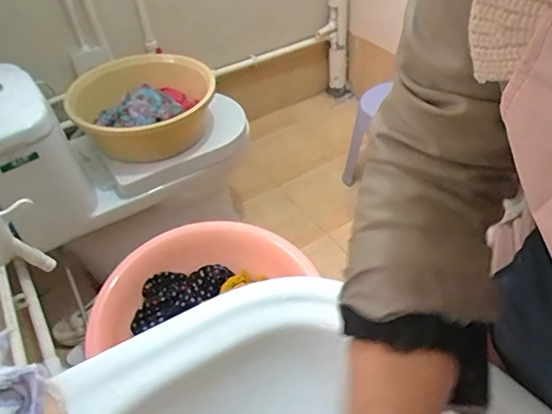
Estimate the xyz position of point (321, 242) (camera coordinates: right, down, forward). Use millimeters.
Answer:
(141, 111, 1496)

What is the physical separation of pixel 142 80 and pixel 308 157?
29.45 inches

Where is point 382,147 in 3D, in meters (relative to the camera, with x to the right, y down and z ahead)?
(0.064, -0.036, 0.288)

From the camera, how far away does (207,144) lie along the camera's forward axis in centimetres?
124.1

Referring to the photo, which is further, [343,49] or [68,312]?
[343,49]

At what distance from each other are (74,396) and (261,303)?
0.519ft

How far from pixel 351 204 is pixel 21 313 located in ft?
3.577

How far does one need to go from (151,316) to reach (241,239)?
22.5 centimetres

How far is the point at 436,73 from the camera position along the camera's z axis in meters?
0.246

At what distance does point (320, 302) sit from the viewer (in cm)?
41.6

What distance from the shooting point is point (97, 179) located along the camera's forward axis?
1.213m

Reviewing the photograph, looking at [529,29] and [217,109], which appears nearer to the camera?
[529,29]

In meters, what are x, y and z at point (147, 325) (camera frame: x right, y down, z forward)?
(-0.235, 0.217, 0.879)

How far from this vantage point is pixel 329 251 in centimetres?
148.9

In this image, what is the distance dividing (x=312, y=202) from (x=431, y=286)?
1479 mm

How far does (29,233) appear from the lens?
106.7 cm

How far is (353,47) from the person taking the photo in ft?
6.253

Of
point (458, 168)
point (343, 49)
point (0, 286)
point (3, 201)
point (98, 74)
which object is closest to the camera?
point (458, 168)

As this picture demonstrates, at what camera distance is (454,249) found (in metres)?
0.269

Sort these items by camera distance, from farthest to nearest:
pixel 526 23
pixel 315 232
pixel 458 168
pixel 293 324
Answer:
pixel 315 232, pixel 293 324, pixel 458 168, pixel 526 23

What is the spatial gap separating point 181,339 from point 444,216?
22.9 centimetres

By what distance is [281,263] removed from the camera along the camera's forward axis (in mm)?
995
